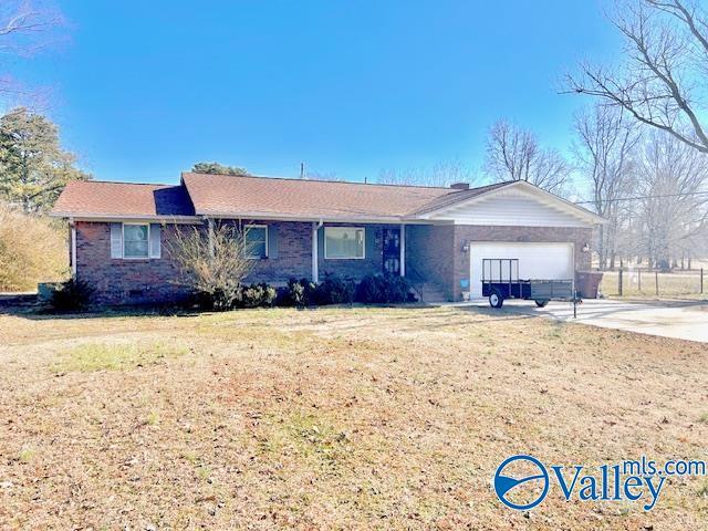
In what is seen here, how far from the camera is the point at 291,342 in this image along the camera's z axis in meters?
7.96

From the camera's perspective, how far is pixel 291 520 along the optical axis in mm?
2875

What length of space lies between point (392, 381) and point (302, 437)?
6.21 ft

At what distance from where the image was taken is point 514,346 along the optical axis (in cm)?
789

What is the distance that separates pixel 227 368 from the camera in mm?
6051

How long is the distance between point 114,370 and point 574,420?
5754 millimetres

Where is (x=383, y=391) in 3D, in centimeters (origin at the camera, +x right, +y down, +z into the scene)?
(36, 154, 531)

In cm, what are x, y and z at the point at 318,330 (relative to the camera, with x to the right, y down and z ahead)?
(-78, 140, 934)

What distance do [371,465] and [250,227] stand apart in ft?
39.1

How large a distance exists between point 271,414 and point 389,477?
5.34 ft

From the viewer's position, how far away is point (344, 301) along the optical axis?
14.0 m

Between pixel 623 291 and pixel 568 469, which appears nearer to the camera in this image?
pixel 568 469

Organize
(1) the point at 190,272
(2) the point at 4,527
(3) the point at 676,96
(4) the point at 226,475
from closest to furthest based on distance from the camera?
1. (2) the point at 4,527
2. (4) the point at 226,475
3. (1) the point at 190,272
4. (3) the point at 676,96

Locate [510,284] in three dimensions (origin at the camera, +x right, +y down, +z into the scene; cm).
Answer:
(492, 61, 1359)

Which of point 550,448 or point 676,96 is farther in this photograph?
point 676,96

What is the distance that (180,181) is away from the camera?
1753cm

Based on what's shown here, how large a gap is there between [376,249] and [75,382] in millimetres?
12263

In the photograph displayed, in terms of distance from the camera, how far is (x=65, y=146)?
29.3 m

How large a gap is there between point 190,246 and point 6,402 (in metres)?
8.52

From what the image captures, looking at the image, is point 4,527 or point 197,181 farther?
point 197,181

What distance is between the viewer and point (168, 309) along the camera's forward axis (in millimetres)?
12703

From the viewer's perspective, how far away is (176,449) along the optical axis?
3781 mm

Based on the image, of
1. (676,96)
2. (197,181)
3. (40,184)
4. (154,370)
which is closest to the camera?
(154,370)
